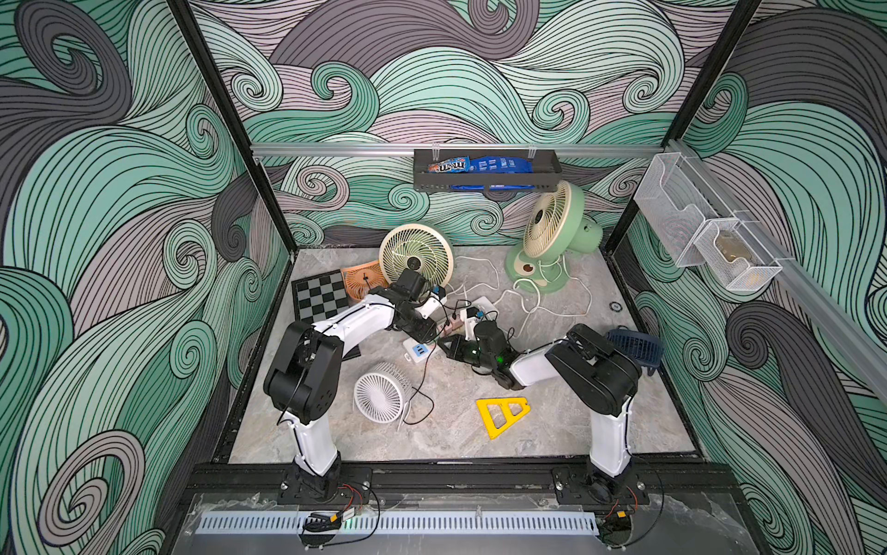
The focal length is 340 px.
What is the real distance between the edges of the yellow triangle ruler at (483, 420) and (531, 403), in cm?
13.2
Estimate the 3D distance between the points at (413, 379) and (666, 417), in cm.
64.8
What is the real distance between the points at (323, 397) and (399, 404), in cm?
30.8
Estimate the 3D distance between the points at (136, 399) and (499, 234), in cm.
106.7
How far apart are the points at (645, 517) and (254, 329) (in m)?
1.109
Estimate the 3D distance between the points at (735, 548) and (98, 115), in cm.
143.4
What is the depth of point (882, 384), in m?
0.497
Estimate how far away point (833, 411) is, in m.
0.581
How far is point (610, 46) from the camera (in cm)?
79.1
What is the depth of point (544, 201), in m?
0.986
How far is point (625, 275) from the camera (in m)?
1.191
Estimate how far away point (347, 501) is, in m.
0.726
